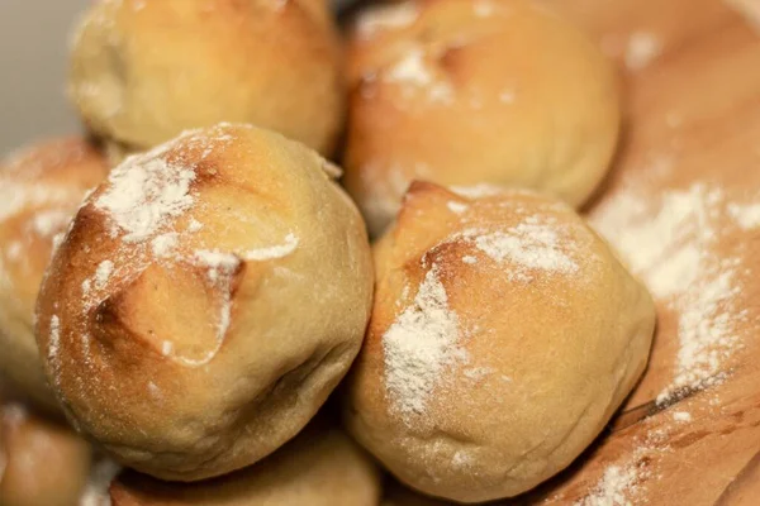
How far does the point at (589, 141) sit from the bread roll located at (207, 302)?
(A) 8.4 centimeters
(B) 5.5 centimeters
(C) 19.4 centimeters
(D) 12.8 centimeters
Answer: D
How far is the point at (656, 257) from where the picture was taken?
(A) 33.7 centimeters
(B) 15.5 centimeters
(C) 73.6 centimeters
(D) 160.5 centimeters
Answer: A
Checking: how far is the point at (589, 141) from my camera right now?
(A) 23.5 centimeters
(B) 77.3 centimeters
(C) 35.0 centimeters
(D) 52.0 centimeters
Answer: C
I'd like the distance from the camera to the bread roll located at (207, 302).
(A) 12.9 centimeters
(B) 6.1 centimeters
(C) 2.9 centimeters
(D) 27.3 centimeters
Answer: D
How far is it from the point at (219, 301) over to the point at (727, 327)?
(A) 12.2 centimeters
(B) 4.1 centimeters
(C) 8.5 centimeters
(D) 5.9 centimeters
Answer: A
